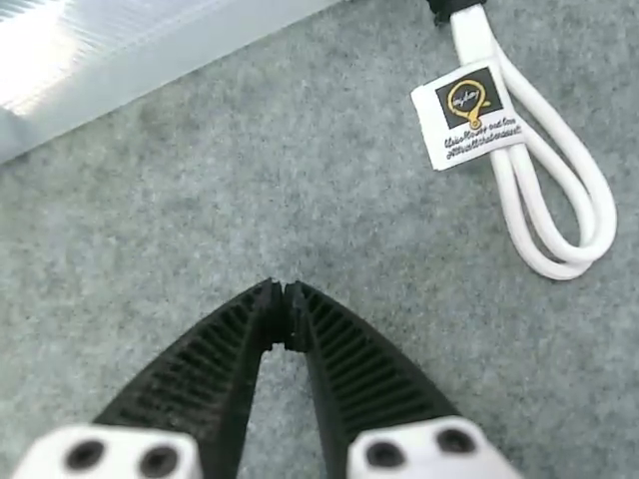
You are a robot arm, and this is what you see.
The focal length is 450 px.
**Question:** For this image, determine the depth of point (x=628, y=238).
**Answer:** About 5.7 inches from the camera.

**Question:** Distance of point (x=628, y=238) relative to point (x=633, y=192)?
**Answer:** Approximately 0.6 inches.

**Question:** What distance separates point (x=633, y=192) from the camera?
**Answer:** Maybe 5.8 inches.

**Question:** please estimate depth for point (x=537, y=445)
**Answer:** Somewhere near 5.5 inches.

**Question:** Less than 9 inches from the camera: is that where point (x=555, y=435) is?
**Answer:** yes

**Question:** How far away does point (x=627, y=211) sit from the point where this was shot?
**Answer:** Its depth is about 5.8 inches.

